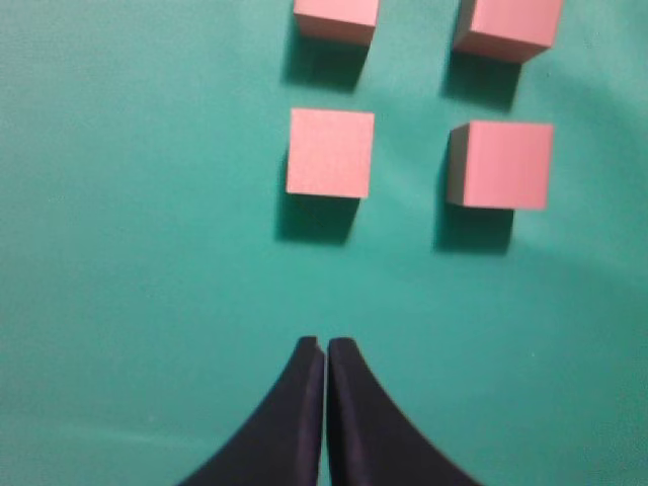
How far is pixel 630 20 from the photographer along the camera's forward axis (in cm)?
20.1

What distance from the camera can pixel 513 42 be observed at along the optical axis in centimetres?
18.0

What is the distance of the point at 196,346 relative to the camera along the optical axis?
0.729 ft

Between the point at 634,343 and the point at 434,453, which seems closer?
the point at 434,453

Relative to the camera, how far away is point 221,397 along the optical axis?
22.4 centimetres

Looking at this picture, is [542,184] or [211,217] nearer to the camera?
[542,184]

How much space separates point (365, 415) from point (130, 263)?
0.544ft

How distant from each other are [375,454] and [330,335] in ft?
0.491

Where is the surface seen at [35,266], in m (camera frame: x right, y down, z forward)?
(-0.127, 0.018, 0.220)

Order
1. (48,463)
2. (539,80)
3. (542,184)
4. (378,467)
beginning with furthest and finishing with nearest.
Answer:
1. (48,463)
2. (539,80)
3. (542,184)
4. (378,467)

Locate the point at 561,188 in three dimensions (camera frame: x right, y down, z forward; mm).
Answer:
(99, -15, 210)

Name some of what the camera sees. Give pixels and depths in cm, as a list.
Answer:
- teal desk [122, 252]: 21.8 cm

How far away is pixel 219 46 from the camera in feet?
0.682

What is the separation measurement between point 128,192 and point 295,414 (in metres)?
0.163

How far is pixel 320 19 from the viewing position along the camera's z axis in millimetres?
181

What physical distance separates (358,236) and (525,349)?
89 mm

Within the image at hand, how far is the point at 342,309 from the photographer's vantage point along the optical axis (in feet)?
0.717

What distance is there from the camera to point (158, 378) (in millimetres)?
224
